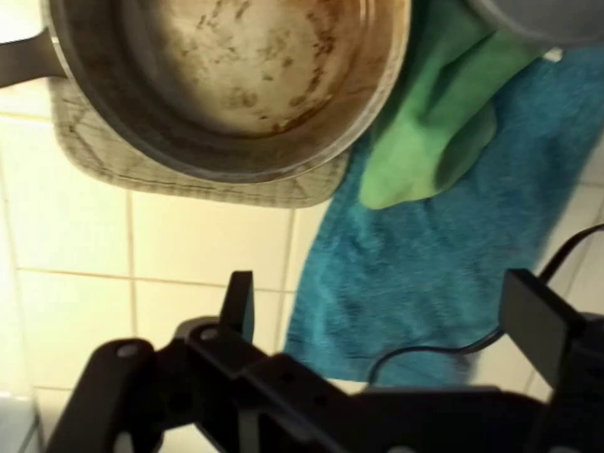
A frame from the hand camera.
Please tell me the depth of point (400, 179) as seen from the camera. 0.275 metres
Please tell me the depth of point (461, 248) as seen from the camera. 0.335 metres
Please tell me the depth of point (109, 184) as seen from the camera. 0.303 metres
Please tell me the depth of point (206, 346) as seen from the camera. 0.109 metres
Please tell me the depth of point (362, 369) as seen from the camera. 0.385 metres
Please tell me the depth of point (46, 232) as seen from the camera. 0.323 metres
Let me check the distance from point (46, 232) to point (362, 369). 0.265 metres
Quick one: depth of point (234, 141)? 0.284 metres
